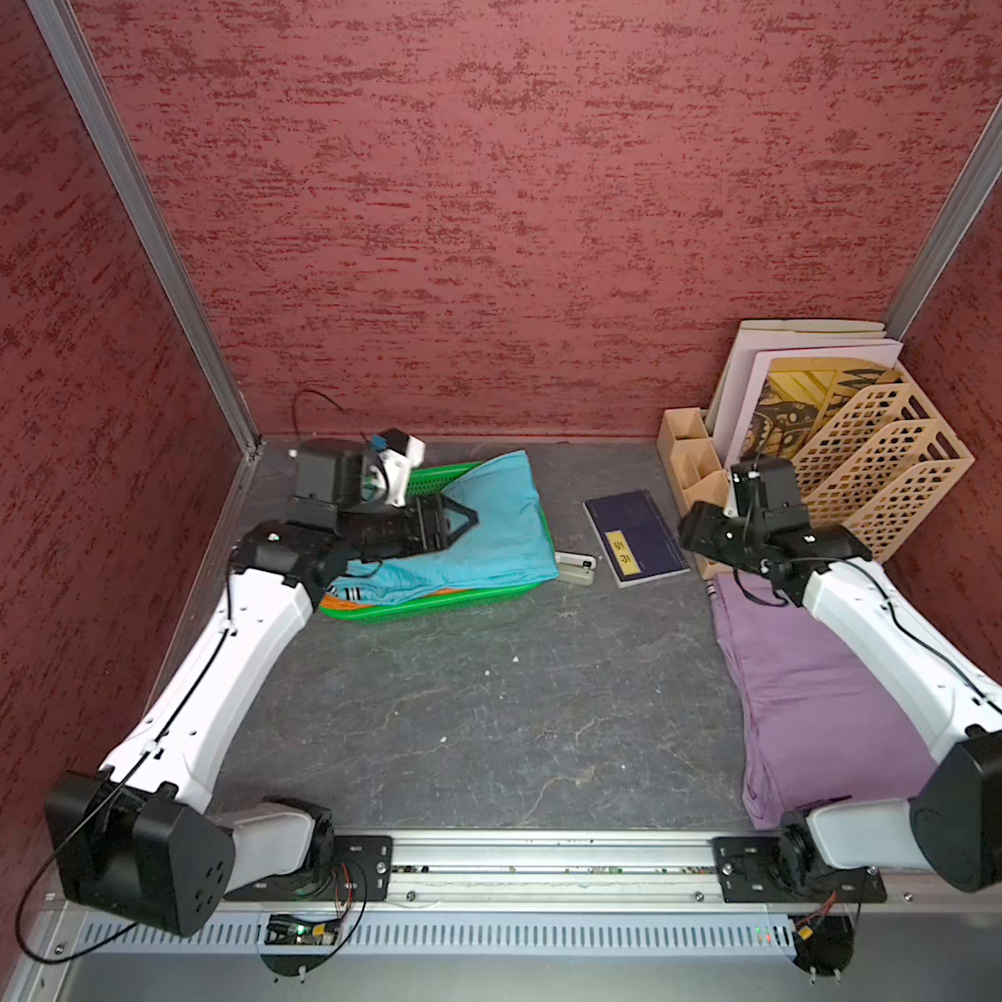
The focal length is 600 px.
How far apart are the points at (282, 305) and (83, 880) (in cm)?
86.2
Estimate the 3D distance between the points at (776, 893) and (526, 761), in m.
0.34
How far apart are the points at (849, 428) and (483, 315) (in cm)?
64.2
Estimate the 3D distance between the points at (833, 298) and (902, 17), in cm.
39.0
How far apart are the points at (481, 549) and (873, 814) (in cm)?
55.6
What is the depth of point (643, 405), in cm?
120.4
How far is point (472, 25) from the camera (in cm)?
72.1
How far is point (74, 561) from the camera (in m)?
0.78
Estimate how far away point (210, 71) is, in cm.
76.6
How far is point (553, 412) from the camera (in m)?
1.22
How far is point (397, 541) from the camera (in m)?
0.66
